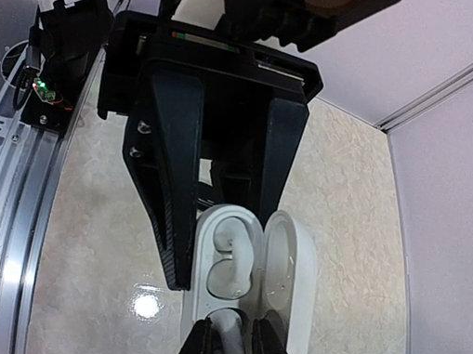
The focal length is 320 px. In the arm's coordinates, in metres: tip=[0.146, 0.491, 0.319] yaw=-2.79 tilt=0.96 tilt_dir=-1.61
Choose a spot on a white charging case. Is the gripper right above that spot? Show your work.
White charging case: pixel (285, 268)
Spot straight below the gripper: (231, 333)
Gap right in the image ~ 0.011 m
Gap up in the image ~ 0.021 m
Image right, in the arm's axes = (cos(yaw), sin(yaw)) = (cos(-2.79), sin(-2.79)) = (-0.939, -0.344)
Image up, in the arm's axes = (-sin(yaw), cos(yaw)) = (0.344, -0.939)
Move = gap right * image right + gap up * image up = 0.011 * (-0.939, -0.344) + 0.021 * (0.344, -0.939) = (-0.003, -0.024) m
Goal = tip + move = (0.146, 0.491) + (-0.003, -0.024) = (0.143, 0.467) m
Distance to move = sqrt((-0.003)**2 + (-0.024)**2) = 0.024 m
Lined up (within 0.02 m)? 0.024 >= 0.02, so no
